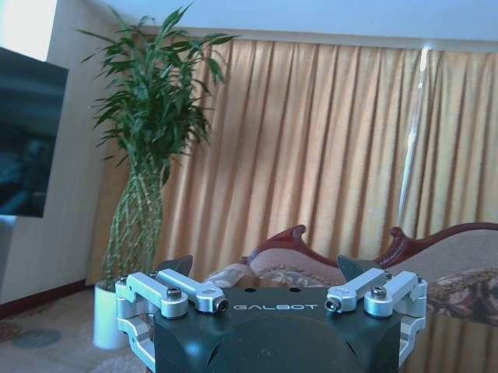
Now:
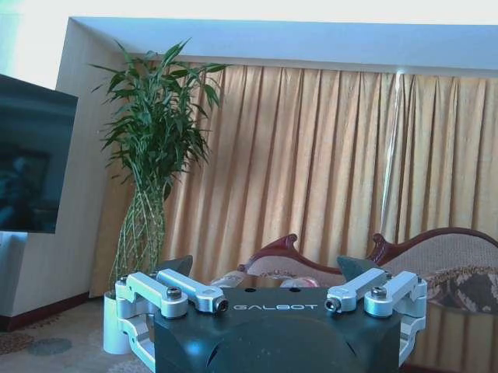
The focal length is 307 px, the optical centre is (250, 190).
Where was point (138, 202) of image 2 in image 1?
[133, 186]
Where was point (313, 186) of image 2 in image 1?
[325, 173]
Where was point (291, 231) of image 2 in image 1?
[299, 221]
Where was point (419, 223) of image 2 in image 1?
[441, 217]
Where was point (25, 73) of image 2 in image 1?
[13, 43]
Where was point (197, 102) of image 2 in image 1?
[200, 78]
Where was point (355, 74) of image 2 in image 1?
[375, 51]
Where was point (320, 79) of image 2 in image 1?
[336, 56]
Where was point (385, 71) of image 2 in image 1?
[410, 47]
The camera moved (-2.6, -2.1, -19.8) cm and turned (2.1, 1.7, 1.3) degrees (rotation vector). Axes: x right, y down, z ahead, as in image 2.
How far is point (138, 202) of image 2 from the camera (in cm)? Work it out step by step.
In image 1: (133, 186)
Lens distortion: small
Corrected for the turn = (133, 186) rotated by (-2.1, -1.7, -1.3) degrees = (122, 200)
Parallax in x = 122 − 138 = -16 px
Pixels from centre = 122 − 250 = -128 px
Depth = (focal length × move right − pixels from centre × move ahead) / parallax = (307 × (-2.6) − (-128) × (-19.8)) / (-16) = (-798.2 − 2534.4) / (-16) = -3332.6 / (-16) = 208.3 cm
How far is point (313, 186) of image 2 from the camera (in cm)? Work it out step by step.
In image 1: (325, 173)
Lens distortion: small
Corrected for the turn = (325, 173) rotated by (-2.1, -1.7, -1.3) degrees = (315, 183)
Parallax in y = 183 − 186 = -3 px, too small to triangulate
Depth ≈ 261.4 cm
